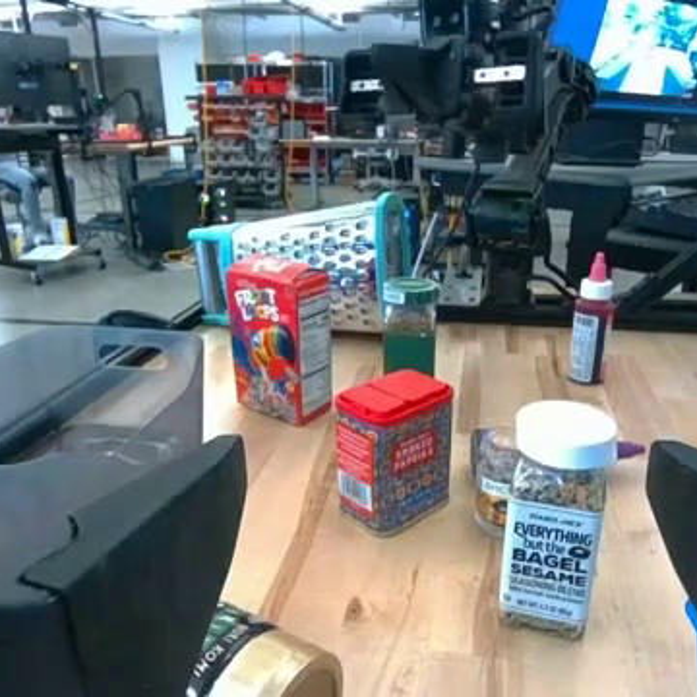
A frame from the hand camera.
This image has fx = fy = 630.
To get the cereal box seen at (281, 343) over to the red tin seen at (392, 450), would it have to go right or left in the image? right
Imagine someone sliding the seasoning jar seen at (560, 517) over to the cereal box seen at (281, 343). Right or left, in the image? left
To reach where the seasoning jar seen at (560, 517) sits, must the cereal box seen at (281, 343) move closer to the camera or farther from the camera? closer
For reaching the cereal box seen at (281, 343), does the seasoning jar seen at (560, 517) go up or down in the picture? up
